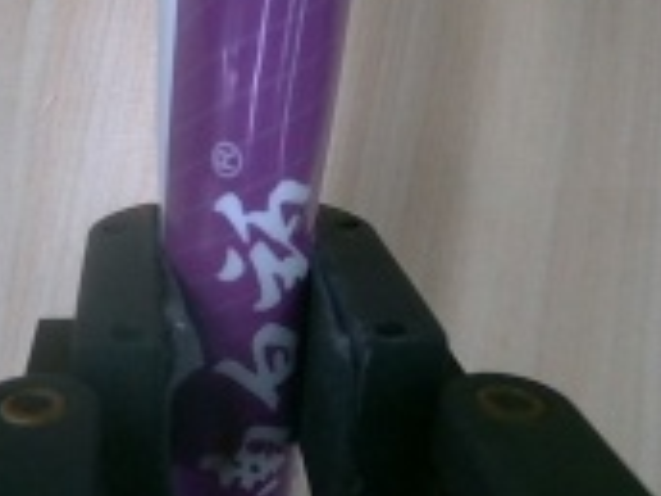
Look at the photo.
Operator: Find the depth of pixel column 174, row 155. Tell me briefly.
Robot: 7.6 cm, roughly.
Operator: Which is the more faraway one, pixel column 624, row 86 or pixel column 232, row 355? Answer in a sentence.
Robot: That's pixel column 624, row 86.
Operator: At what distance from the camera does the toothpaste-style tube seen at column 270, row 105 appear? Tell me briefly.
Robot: Roughly 7.2 cm from the viewpoint.
